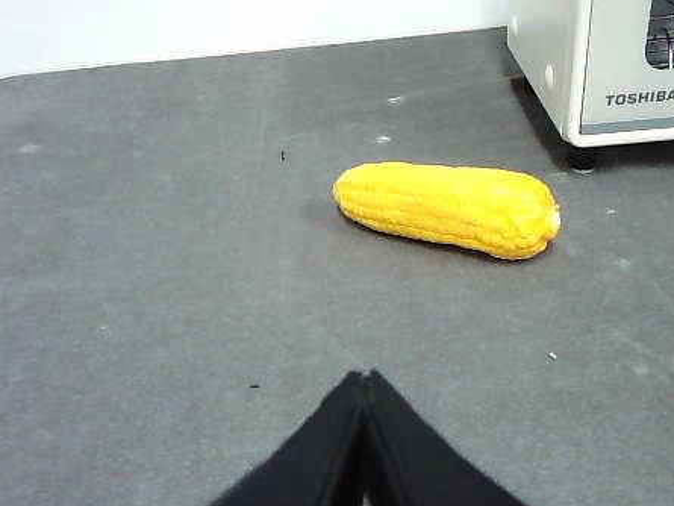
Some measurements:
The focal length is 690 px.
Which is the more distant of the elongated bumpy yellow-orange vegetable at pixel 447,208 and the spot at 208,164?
It's the spot at 208,164.
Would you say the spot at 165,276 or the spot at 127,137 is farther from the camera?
The spot at 127,137, it's more distant.
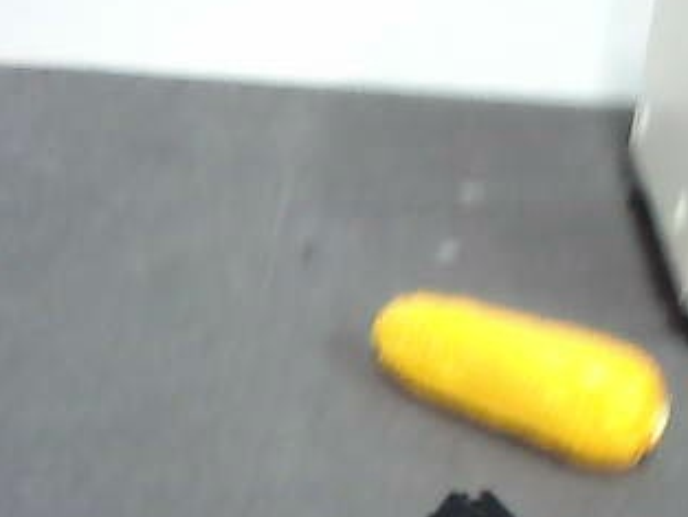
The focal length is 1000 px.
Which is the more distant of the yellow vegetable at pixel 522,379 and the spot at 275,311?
It's the spot at 275,311.
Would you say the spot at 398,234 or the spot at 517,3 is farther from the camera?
The spot at 517,3, it's more distant.
